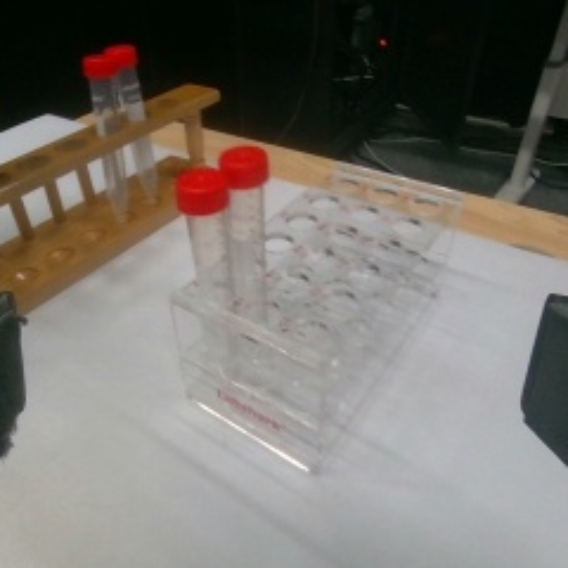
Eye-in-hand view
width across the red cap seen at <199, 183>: 0.02 meters.
